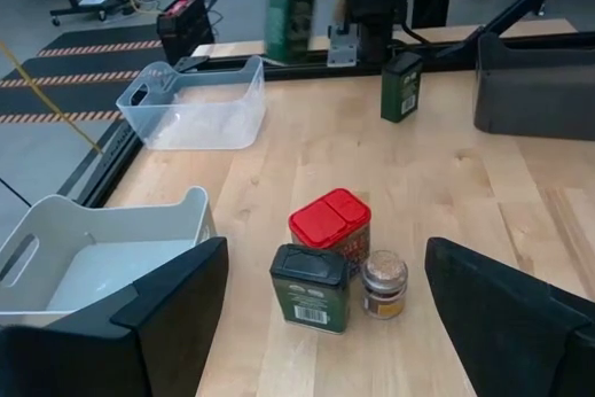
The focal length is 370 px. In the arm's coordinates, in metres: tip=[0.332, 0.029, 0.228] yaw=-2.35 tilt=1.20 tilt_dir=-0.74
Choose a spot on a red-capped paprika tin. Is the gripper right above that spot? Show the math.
Red-capped paprika tin: at (330, 224)
Going straight down, the gripper lands: below the image
Offset right in the image ≈ 0.004 m
Offset up in the image ≈ 0.152 m
Image right, in the arm's axes = (cos(yaw), sin(yaw)) = (cos(-2.35), sin(-2.35)) = (-0.703, -0.711)
Image up, in the arm's axes = (-sin(yaw), cos(yaw)) = (0.711, -0.703)
Move = offset right * image right + offset up * image up = 0.004 * (-0.703, -0.711) + 0.152 * (0.711, -0.703) = (0.105, -0.110) m
New position = tip + move = (0.332, 0.029) + (0.105, -0.110) = (0.437, -0.081) m
Length of the move = sqrt(0.105^2 + (-0.110)^2) = 0.152 m
Lined up (within 0.02 m)? 0.152 >= 0.02, so no
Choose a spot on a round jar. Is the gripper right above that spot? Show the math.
Round jar: at (384, 272)
Going straight down, the gripper lands: below the image
Offset right in the image ≈ 0.044 m
Offset up in the image ≈ 0.115 m
Image right, in the arm's axes = (cos(yaw), sin(yaw)) = (cos(-2.35), sin(-2.35)) = (-0.703, -0.711)
Image up, in the arm's axes = (-sin(yaw), cos(yaw)) = (0.711, -0.703)
Move = offset right * image right + offset up * image up = 0.044 * (-0.703, -0.711) + 0.115 * (0.711, -0.703) = (0.051, -0.112) m
New position = tip + move = (0.332, 0.029) + (0.051, -0.112) = (0.383, -0.083) m
Length of the move = sqrt(0.051^2 + (-0.112)^2) = 0.123 m
Lined up (within 0.02 m)? 0.123 >= 0.02, so no
